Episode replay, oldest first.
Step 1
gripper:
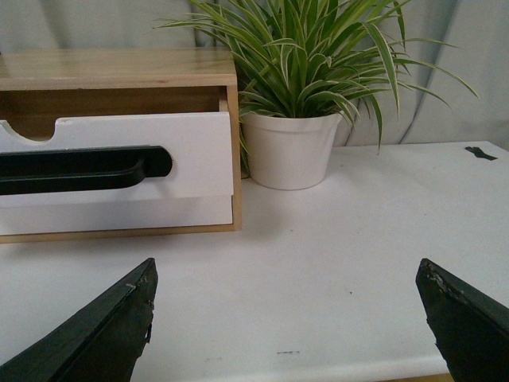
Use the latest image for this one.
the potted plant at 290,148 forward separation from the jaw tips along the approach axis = 38.8cm
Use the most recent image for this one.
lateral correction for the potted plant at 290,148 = right 4.6cm
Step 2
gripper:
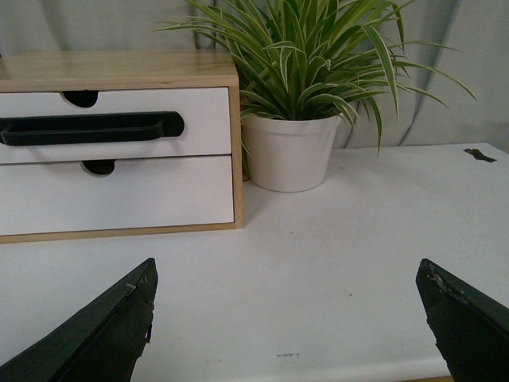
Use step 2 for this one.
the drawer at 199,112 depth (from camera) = 35.6cm
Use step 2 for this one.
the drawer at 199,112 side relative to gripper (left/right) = left
